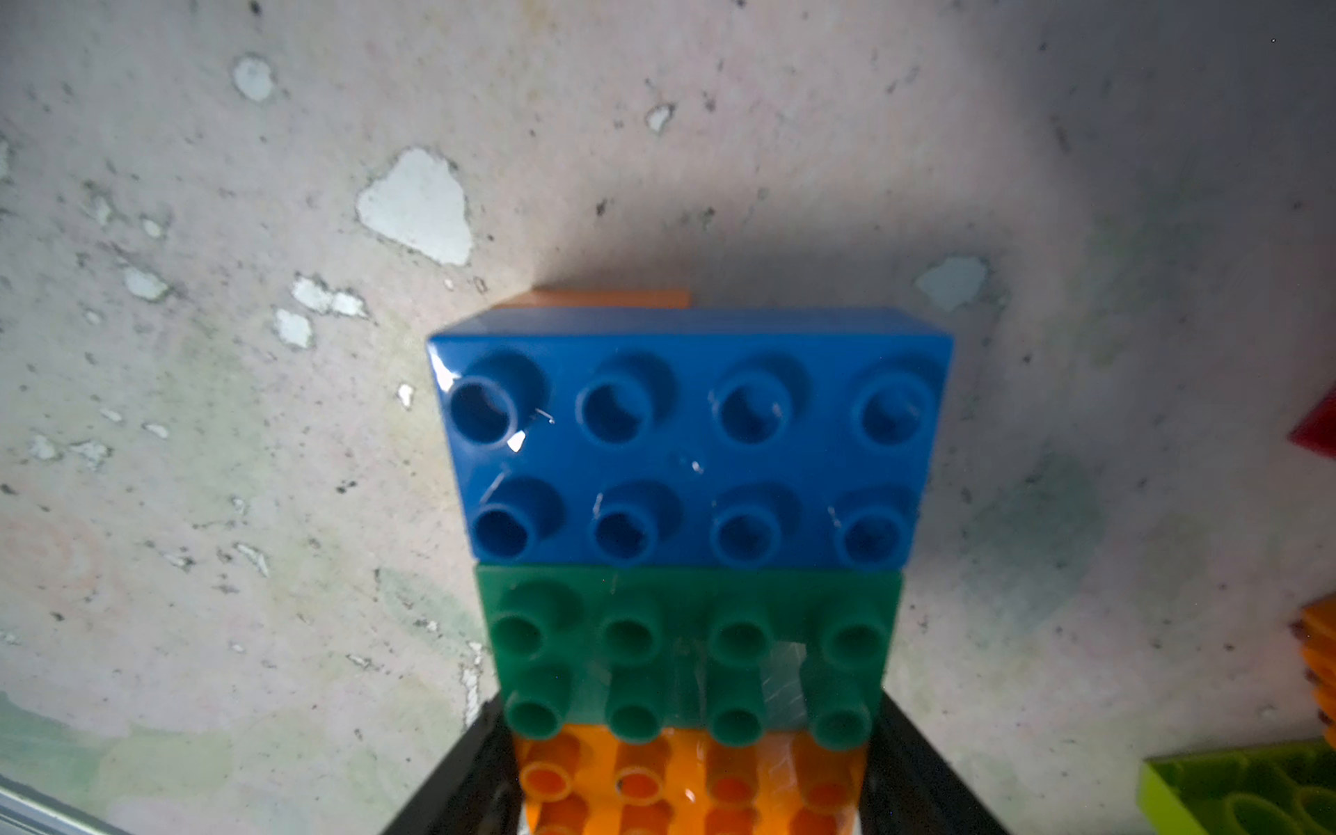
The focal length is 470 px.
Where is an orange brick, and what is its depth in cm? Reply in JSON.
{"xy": [687, 788], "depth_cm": 8.2}
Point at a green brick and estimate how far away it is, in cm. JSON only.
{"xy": [687, 644], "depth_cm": 7.1}
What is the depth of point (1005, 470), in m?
0.094
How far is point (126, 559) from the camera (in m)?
0.113
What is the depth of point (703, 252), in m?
0.081
